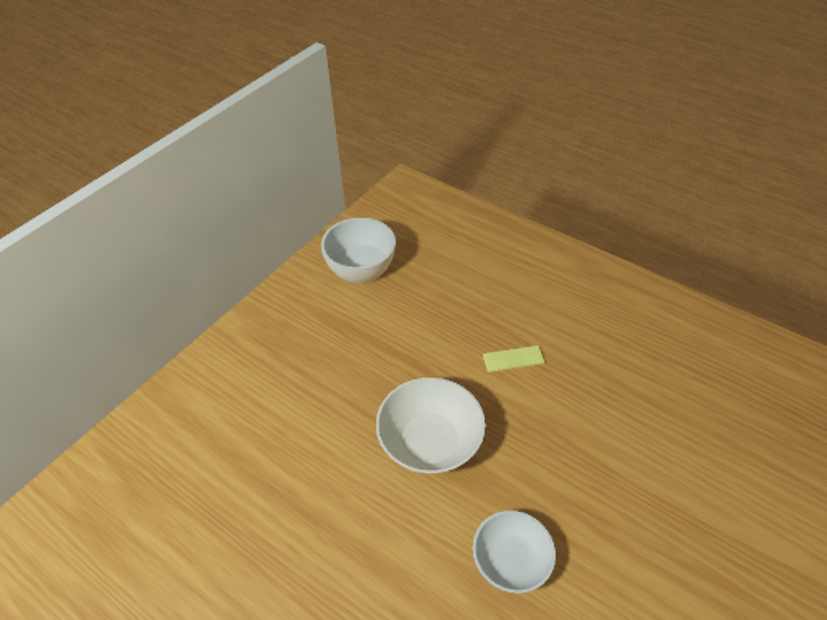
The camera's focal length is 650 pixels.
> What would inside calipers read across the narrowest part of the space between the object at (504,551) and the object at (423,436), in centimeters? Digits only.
6.2
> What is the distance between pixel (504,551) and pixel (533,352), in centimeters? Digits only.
27.2
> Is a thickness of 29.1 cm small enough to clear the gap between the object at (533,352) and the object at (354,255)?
No.
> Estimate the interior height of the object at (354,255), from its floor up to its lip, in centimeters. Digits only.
4.0
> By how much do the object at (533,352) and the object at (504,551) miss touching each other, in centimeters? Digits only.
20.0
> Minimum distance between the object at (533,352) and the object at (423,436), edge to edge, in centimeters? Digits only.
7.0
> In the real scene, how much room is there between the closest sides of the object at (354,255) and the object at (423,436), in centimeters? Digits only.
19.5
